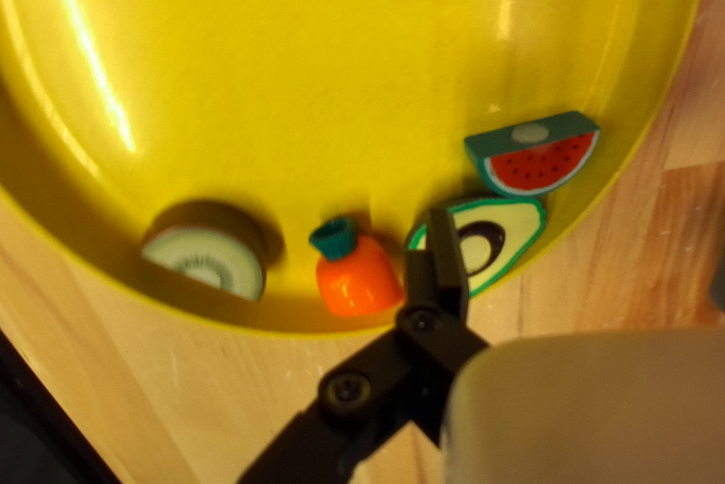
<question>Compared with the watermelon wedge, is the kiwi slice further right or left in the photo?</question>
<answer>left</answer>
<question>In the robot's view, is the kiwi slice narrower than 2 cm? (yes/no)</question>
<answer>no</answer>
